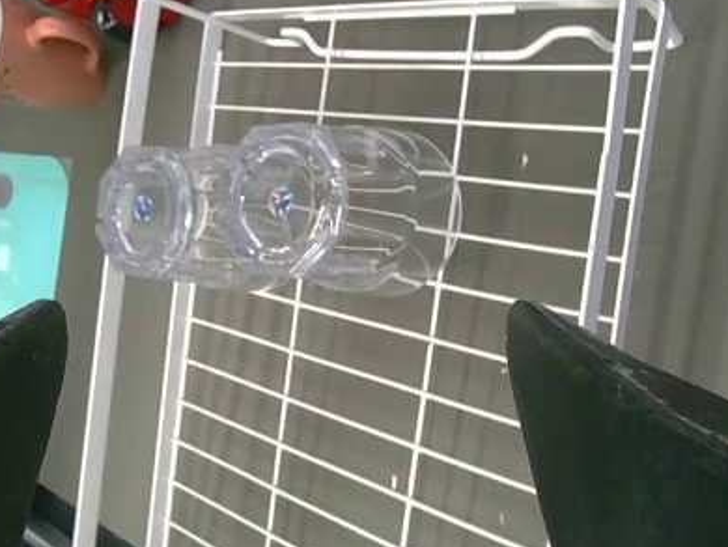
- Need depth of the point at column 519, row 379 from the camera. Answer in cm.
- It's about 14.5 cm away.
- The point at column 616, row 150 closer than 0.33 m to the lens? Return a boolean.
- true
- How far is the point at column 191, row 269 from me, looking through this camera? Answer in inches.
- Maybe 13.8 in.
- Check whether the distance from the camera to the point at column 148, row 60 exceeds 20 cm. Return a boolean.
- true
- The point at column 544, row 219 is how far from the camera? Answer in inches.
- Maybe 14.5 in.
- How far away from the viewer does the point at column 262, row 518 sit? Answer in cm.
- Estimated at 45.8 cm.
